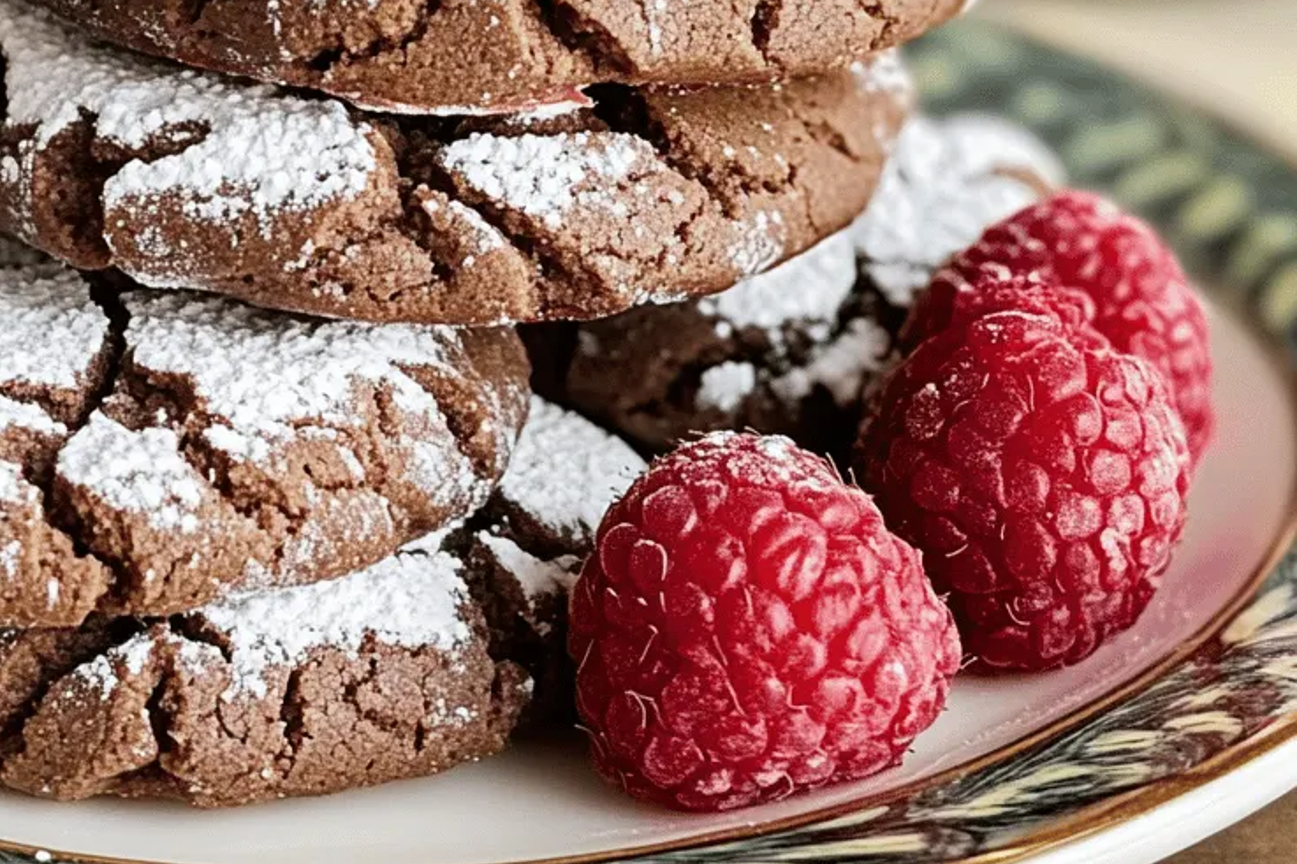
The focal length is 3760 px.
Operator: will need to grip the red raspberry @ (752, 632), how wide is it
Robot: approx. 2.2 cm
Operator: From where this photo was taken, how far away is the bottom cookie on plate @ (264, 660)?
Robot: approx. 22.0 cm
Operator: Camera-to-red raspberry @ (752, 632) range?
Robot: approx. 21.4 cm
